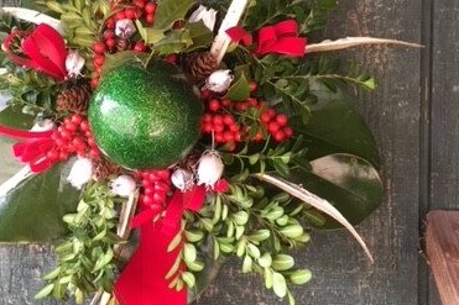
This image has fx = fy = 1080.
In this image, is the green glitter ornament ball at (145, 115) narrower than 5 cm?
No
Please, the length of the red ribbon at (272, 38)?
Looks like 5.6 cm.
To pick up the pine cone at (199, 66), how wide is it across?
Something like 2.4 cm.
